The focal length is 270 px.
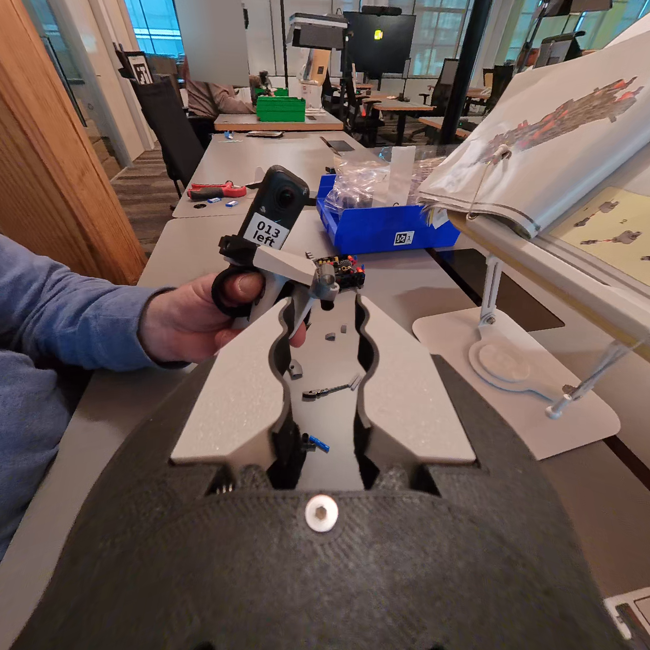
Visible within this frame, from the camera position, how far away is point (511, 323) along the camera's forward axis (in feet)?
1.42

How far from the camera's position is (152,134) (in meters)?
4.52

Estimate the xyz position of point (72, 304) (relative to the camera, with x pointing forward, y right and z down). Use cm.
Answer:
(31.7, -29.4, -2.4)

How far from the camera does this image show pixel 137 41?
4664 mm

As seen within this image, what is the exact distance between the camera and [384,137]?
14.421 ft

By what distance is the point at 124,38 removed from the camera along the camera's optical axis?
3.92m

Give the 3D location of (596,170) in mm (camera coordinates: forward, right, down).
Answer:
(230, 229, -131)

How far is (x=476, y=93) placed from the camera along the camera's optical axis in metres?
4.71

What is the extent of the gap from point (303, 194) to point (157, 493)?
0.888 feet

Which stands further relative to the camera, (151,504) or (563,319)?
(563,319)

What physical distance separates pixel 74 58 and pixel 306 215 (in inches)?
172.17

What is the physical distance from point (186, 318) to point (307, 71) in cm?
235.2

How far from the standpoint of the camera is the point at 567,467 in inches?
11.12

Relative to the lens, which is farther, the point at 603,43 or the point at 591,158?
the point at 603,43

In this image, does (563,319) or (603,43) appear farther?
(603,43)

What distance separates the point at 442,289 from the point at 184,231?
592 mm

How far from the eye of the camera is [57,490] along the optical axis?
25.9 cm

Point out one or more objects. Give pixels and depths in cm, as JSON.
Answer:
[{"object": "sticker", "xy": [403, 238], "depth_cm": 57.5}, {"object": "blue bin", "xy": [369, 225], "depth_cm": 53.4}]
